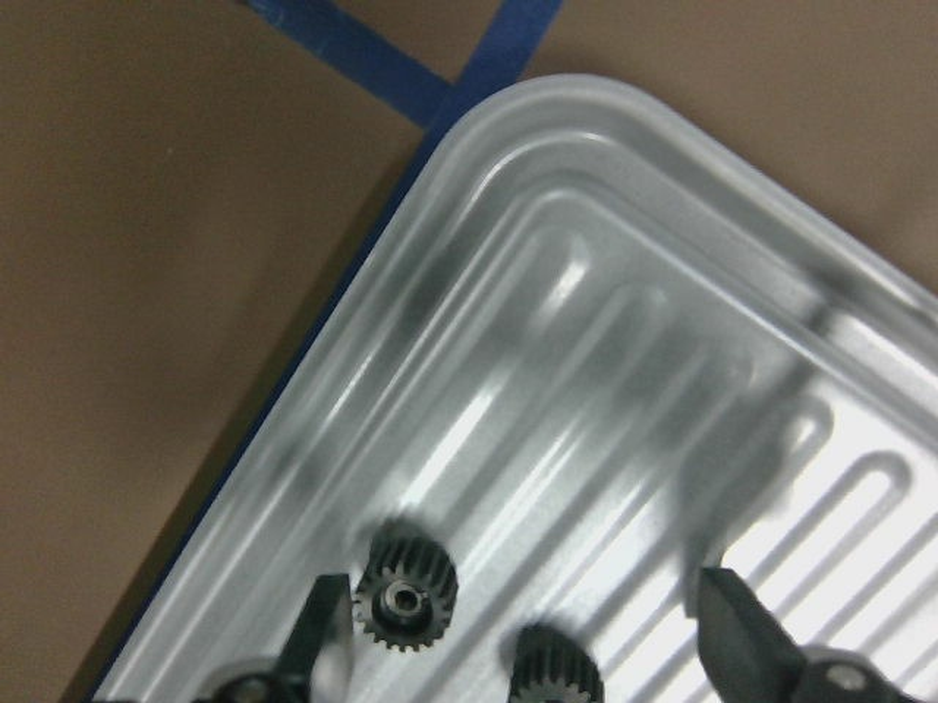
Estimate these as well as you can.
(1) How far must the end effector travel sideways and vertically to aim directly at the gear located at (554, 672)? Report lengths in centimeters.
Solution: 1 cm to the right, 1 cm down
